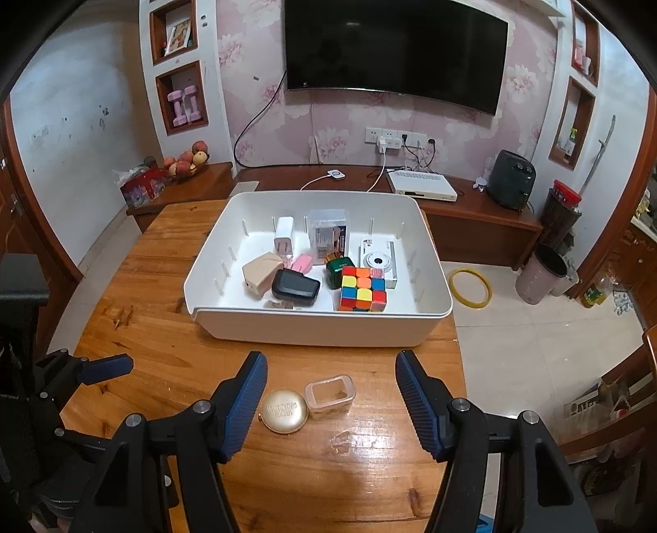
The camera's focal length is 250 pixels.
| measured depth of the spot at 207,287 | 31.7 cm. |
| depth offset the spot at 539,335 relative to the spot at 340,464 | 78.3 cm. |
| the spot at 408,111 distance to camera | 100.6 cm. |
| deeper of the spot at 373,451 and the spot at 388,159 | The spot at 388,159. |
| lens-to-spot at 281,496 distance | 19.6 cm. |
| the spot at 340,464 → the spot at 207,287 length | 27.6 cm. |
